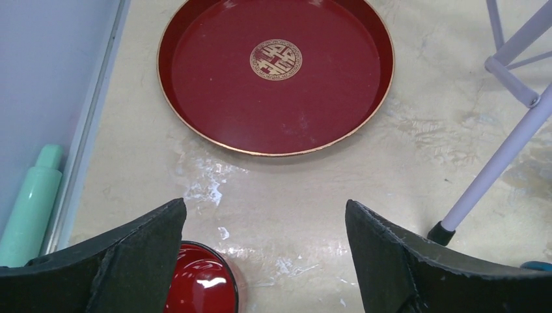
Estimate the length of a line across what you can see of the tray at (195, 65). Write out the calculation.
Physical size ≈ 28.9 cm
Edges: (159, 78), (391, 78)
Size in the image = 391 - 159 = 232 px
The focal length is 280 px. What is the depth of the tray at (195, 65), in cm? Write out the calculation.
Distance from the camera = focal length * physical size / size in the image = 280 * 28.9 / 232 = 34.9 cm
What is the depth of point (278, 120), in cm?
34.3
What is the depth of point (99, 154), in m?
0.330
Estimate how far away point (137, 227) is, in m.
0.100
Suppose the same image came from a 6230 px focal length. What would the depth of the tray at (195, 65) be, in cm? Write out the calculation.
Distance from the camera = focal length * physical size / size in the image = 6230 * 28.9 / 232 = 776.1 cm
